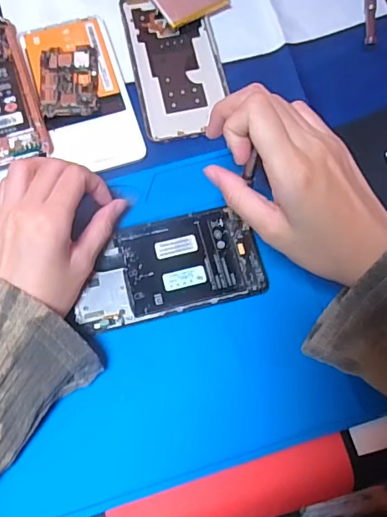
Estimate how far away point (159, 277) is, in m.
0.346
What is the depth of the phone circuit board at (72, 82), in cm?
39.1
